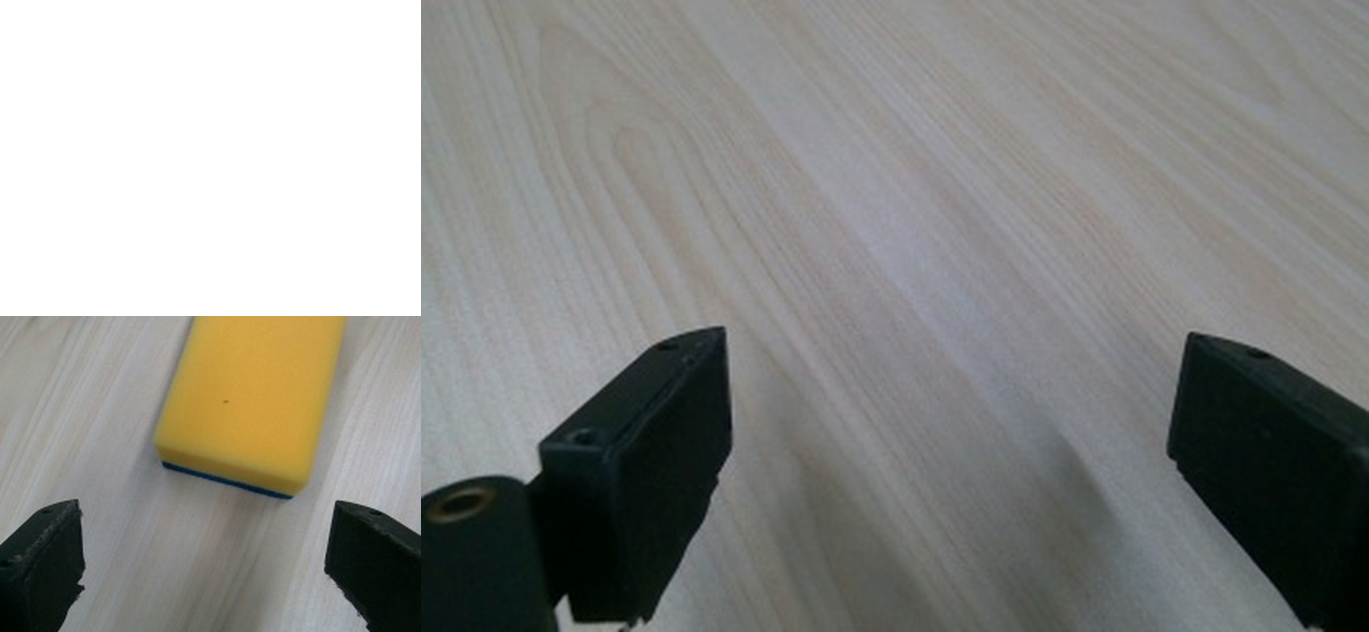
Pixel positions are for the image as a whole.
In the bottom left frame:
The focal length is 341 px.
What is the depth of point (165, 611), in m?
0.165
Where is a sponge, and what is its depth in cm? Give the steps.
Position in the image: (254, 393)
Edge pixels: (175, 372), (324, 407)
Size in pixels = sqrt((324 - 175)^2 + (407 - 372)^2) = 153 px
Actual size: about 6.8 cm
Distance from the camera = focal length * actual size / size in pixels = 341 * 6.8 / 153 = 15.2 cm
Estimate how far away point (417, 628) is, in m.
0.068
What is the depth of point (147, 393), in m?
0.194
